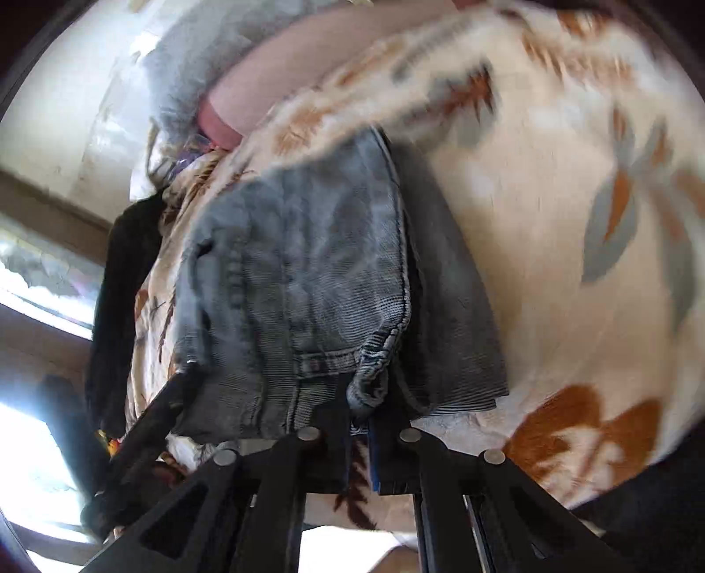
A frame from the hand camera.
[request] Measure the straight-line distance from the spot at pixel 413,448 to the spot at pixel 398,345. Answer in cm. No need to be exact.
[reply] roughly 4 centimetres
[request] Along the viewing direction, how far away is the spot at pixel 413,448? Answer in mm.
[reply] roughly 72 millimetres
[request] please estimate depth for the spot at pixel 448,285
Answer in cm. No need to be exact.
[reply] roughly 11 centimetres
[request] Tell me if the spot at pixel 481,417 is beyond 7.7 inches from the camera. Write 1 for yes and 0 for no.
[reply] 0
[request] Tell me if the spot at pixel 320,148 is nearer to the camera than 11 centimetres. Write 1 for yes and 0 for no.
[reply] 0
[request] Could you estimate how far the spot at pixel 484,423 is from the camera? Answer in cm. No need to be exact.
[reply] roughly 10 centimetres
